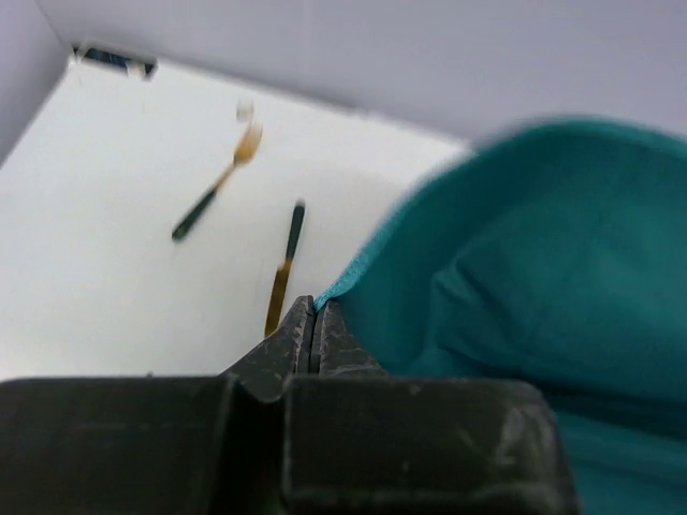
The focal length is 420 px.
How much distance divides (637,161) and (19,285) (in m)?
0.59

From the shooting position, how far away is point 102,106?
58.5cm

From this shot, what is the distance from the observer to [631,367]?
0.27 meters

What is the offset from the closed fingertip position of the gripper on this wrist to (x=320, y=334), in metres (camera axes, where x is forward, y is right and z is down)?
(-0.043, 0.002, 0.002)

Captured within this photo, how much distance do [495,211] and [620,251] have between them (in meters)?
0.08

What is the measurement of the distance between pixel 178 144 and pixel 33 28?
0.26m

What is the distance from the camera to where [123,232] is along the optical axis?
52.0 centimetres

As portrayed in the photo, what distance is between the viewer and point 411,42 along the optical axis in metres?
0.50

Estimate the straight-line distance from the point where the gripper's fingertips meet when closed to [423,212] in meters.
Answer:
0.09

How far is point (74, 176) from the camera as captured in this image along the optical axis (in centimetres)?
54.1

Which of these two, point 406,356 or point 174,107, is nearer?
point 406,356

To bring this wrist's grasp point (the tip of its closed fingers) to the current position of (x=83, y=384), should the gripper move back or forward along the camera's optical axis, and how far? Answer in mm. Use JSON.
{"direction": "back", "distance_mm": 115}

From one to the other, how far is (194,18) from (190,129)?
0.14 m

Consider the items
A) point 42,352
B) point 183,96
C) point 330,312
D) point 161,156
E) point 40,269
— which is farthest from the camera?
point 183,96

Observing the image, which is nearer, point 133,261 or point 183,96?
point 133,261

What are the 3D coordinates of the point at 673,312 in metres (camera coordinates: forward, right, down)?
(0.253, 0.206, 0.031)

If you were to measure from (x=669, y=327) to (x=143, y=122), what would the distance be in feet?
2.03

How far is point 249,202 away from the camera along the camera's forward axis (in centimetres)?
55.1

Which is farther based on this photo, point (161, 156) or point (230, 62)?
point (230, 62)

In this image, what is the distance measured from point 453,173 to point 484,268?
2.49 inches

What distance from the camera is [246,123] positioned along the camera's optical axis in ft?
1.96

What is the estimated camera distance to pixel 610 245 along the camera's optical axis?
23.5cm

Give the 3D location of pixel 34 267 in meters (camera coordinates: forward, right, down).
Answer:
(0.493, -0.355, 0.007)

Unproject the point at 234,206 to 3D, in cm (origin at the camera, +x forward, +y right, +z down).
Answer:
(54.7, -13.1, -7.1)

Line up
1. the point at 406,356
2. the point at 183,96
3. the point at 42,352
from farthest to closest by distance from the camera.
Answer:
the point at 183,96 → the point at 42,352 → the point at 406,356

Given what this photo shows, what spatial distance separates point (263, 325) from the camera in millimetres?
493

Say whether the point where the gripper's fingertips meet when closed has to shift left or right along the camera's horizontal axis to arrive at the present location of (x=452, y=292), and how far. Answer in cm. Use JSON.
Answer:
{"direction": "right", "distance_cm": 7.2}
